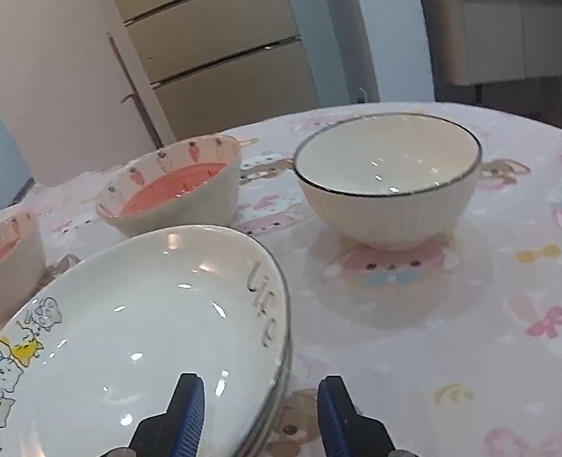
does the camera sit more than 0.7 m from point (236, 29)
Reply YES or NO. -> YES
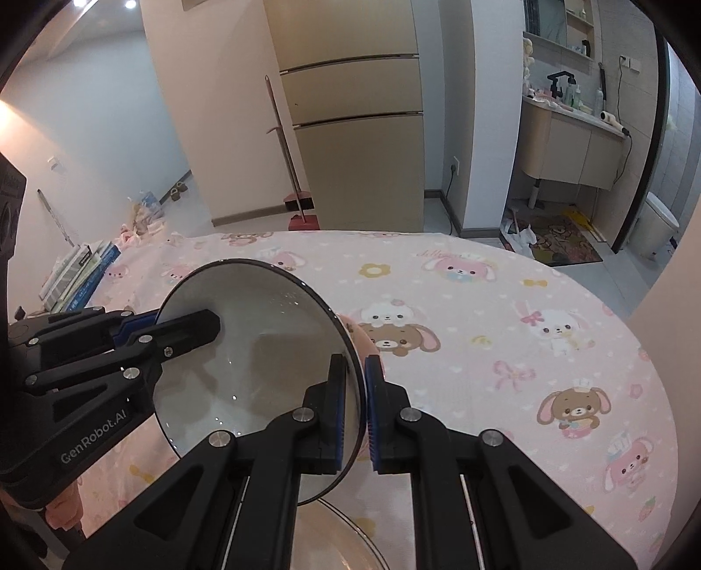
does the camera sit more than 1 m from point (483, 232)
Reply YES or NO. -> YES
